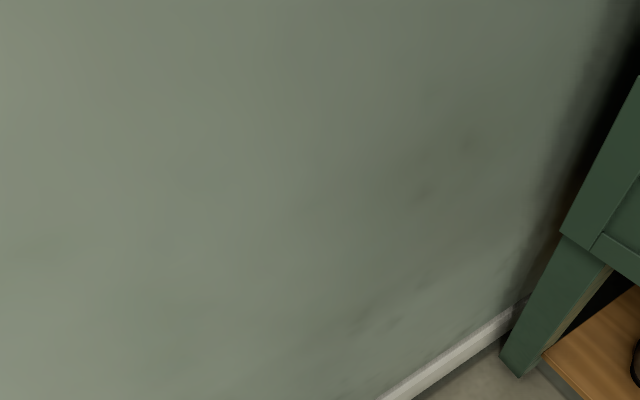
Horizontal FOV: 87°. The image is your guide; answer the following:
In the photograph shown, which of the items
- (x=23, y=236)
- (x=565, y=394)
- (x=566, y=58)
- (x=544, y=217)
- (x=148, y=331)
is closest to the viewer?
(x=23, y=236)

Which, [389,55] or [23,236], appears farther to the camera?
[389,55]

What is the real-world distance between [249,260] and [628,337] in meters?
0.693

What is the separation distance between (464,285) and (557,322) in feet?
0.496

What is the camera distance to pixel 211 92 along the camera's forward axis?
0.154 metres

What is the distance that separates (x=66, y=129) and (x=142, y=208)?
0.164 feet

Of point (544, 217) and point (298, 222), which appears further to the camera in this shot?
point (544, 217)

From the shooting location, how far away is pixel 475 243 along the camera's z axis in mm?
400

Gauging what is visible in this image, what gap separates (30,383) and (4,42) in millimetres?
202

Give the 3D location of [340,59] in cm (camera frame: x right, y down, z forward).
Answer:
(1.1, -7.2, 17.5)

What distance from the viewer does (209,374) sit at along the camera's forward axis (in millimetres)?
296

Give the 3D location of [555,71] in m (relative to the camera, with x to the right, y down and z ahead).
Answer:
(0.187, -0.102, 0.270)

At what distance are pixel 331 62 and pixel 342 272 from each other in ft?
0.605

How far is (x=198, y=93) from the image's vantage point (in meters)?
0.152

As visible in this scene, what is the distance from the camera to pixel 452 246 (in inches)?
14.74

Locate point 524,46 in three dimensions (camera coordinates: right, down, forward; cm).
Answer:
(14.2, -10.6, 23.5)

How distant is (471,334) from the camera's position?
0.645 metres

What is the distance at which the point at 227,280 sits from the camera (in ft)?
0.770

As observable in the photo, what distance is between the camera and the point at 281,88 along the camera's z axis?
169mm

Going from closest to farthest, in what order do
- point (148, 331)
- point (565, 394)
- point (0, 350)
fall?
point (0, 350) < point (148, 331) < point (565, 394)

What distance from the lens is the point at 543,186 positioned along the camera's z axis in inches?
15.51

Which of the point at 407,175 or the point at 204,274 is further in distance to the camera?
the point at 407,175

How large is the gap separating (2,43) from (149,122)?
51 mm
